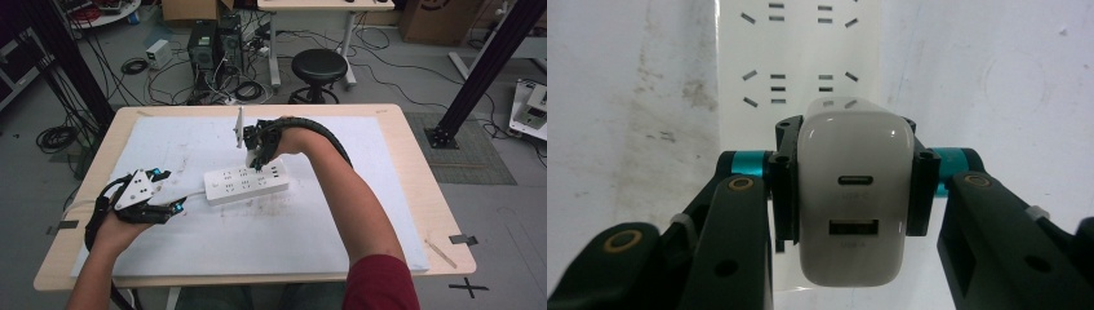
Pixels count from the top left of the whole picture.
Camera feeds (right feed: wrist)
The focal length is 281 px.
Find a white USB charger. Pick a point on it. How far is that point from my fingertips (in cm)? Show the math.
Where the fingertips would meet: pixel (842, 176), depth ≈ 11.2 cm
White USB charger: pixel (850, 199), depth ≈ 8.5 cm
Ahead = object depth − fingertip depth = 8.5 − 11.2 = -2.7 cm
Right of the fingertips ≈ 0.0 cm
Down from the fingertips ≈ 0.5 cm
Total distance = √(ahead² + right² + down²) = √((-2.7)² + 0.0² + 0.5²) = 2.7 cm
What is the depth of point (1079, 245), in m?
0.057
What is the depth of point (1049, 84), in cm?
20.4
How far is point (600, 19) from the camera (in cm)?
15.7
